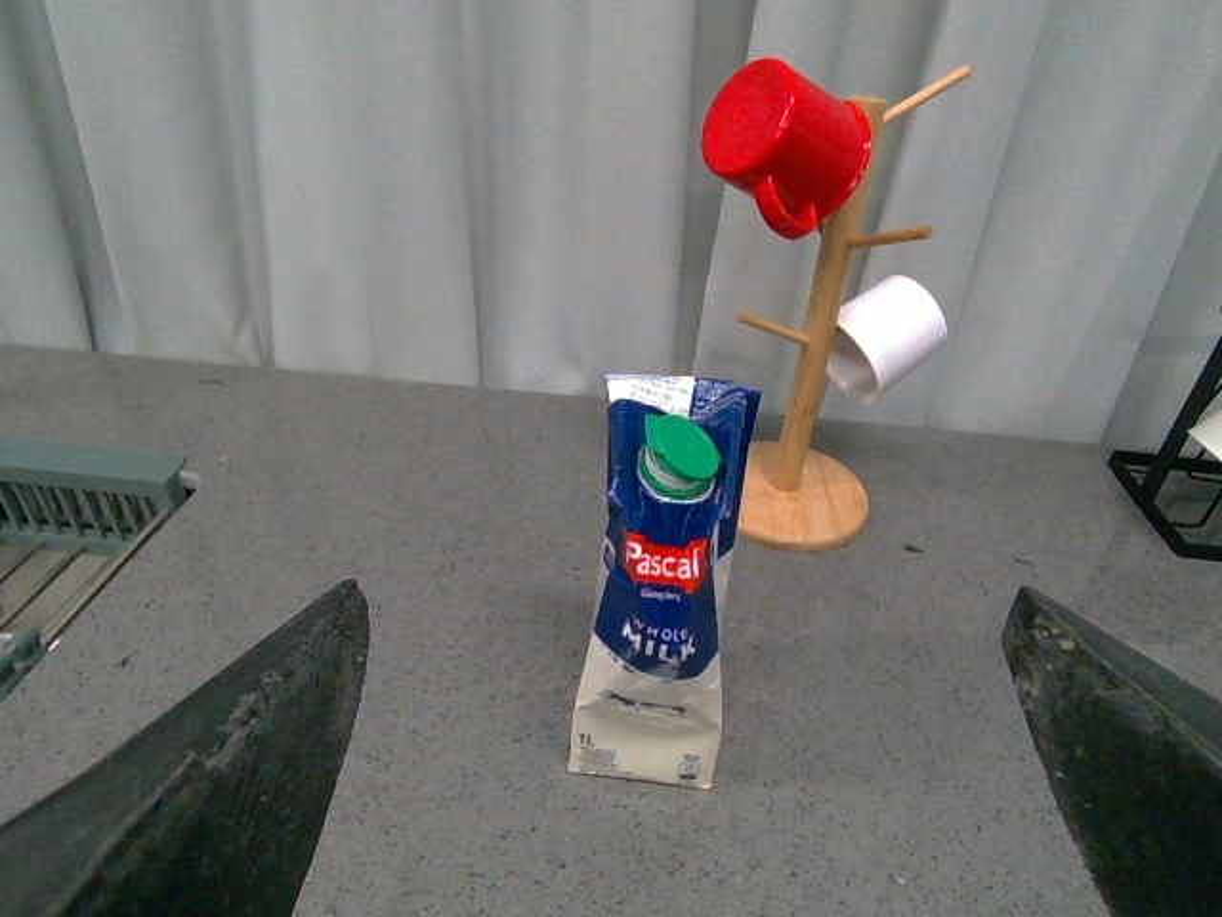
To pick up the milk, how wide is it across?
5.3 centimeters
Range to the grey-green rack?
60.2 centimeters
